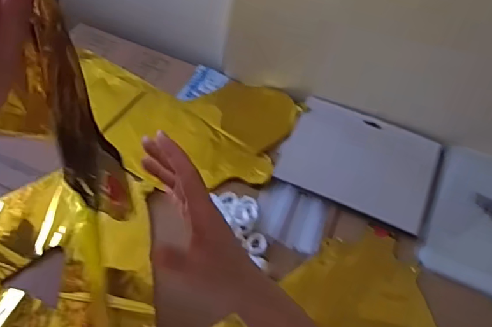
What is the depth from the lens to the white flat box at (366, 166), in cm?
64.6
